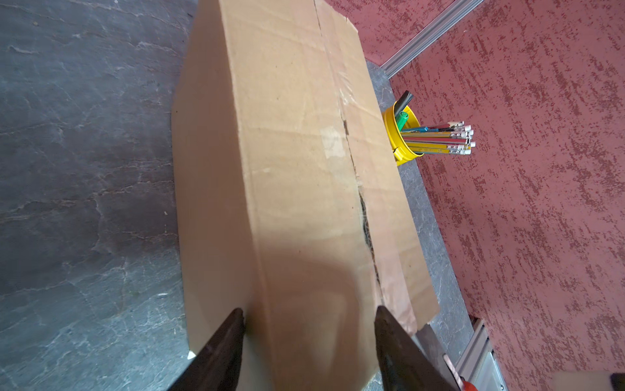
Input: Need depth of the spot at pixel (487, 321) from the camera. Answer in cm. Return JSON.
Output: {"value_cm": 57.5}
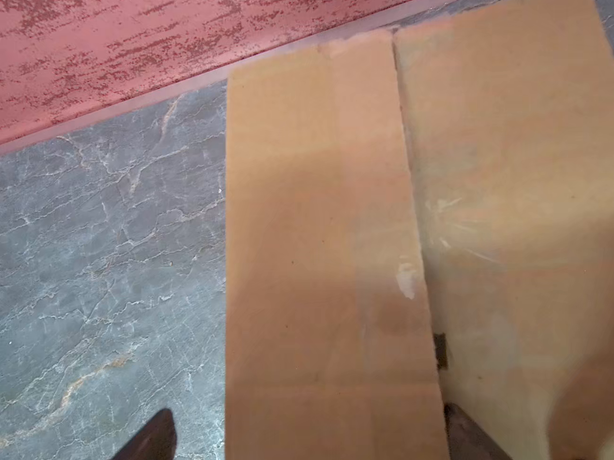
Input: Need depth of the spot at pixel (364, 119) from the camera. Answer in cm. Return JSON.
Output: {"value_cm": 11.5}
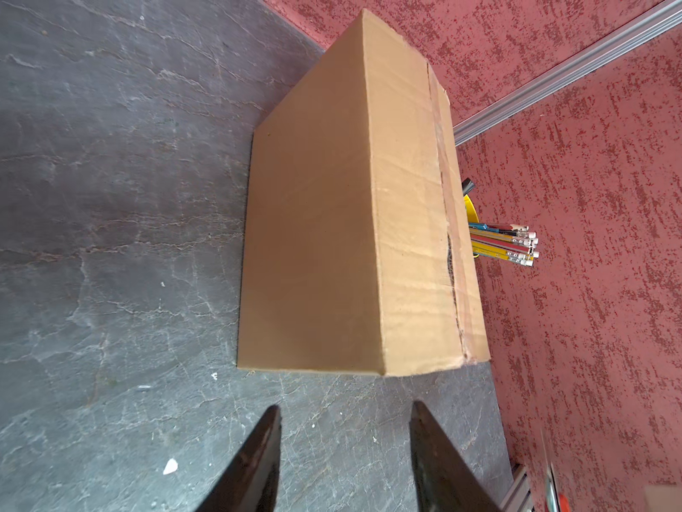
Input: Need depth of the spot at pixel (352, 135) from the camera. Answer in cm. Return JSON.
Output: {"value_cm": 18.4}
